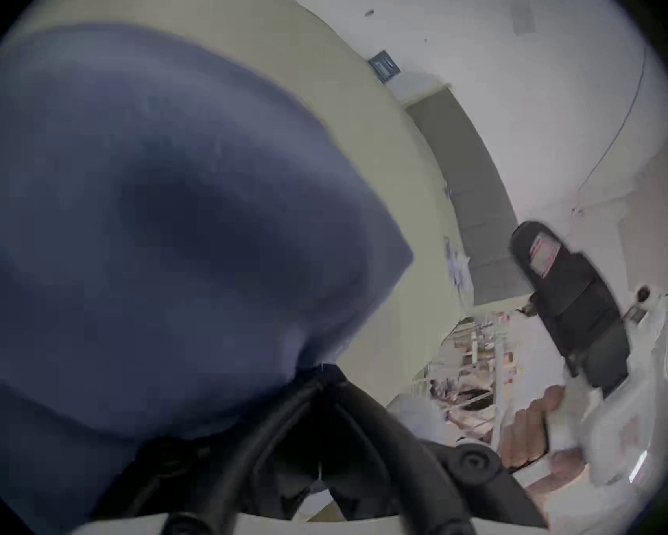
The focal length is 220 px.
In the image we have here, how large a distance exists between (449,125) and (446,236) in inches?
27.87

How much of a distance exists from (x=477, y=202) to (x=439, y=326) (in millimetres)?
697

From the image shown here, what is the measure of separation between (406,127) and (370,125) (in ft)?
1.49

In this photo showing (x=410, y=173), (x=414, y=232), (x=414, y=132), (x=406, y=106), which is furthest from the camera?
(x=406, y=106)

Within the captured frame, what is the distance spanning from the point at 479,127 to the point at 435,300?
5.574ft

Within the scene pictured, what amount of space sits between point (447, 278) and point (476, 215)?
48.8 cm

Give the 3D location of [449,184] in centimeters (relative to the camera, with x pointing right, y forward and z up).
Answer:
(52.6, 89.1, 38.1)

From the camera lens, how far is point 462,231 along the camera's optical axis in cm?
85.0

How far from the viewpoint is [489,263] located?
781mm

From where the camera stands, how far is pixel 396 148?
434 mm

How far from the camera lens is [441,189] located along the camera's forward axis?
78.9cm

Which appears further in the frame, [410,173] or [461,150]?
[461,150]

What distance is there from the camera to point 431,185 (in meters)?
0.66

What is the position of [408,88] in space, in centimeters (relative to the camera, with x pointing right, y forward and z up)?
(43.6, 97.1, 102.8)

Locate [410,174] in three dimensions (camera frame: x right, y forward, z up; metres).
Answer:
(0.177, 0.469, 0.213)

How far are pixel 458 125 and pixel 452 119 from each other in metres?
0.06

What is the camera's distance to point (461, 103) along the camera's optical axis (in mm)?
1071

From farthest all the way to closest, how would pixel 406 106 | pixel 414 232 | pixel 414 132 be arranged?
pixel 406 106, pixel 414 132, pixel 414 232

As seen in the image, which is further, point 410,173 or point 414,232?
point 410,173

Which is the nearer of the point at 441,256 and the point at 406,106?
the point at 441,256

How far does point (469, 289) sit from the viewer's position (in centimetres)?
78.2

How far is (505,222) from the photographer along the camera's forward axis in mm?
755

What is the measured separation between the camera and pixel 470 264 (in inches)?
32.42
